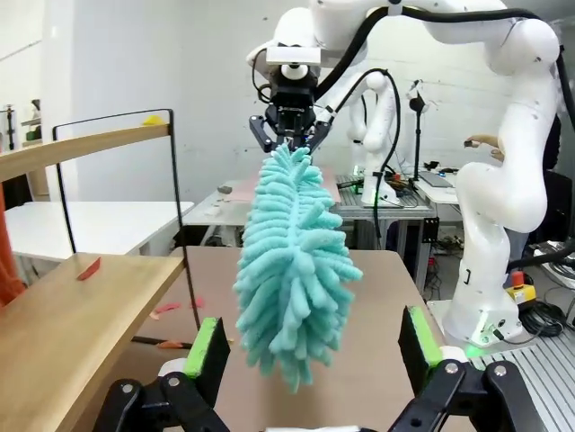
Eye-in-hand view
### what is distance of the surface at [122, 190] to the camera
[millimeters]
2020 millimeters

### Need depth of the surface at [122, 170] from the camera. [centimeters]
200.4 centimeters

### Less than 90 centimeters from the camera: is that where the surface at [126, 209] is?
no

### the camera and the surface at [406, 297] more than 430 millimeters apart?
yes

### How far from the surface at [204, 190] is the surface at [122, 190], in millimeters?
1362 millimeters

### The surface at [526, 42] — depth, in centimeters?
42.1 centimeters

